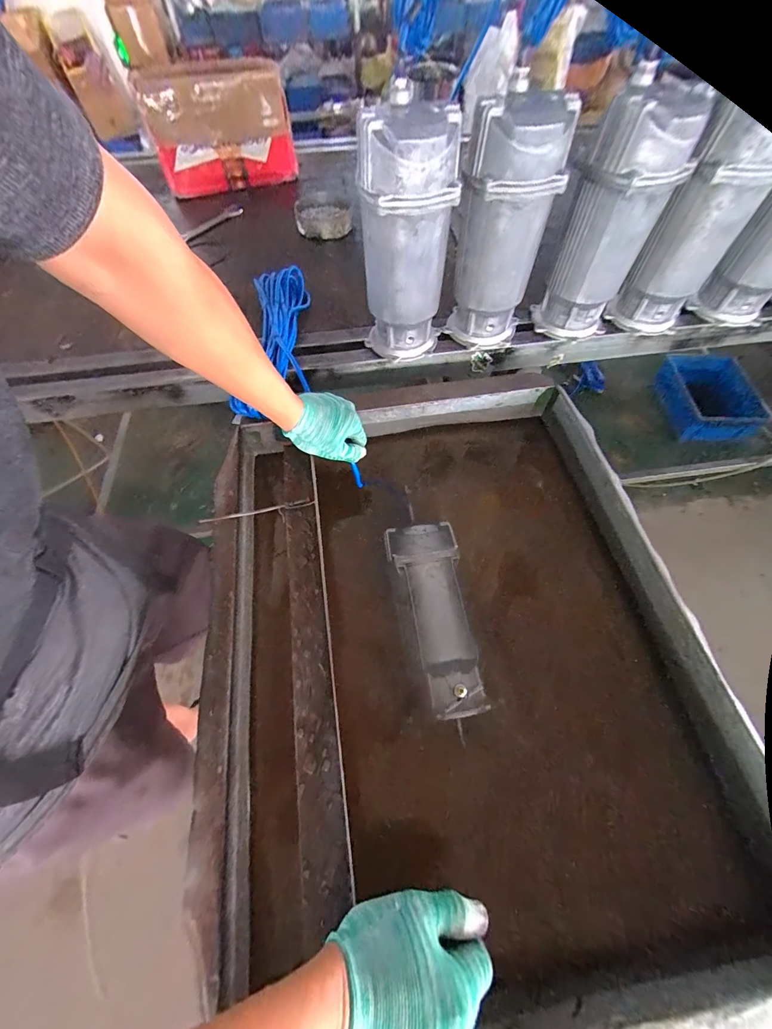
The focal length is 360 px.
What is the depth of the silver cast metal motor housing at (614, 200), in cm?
55.6
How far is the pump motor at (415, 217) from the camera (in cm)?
53.6
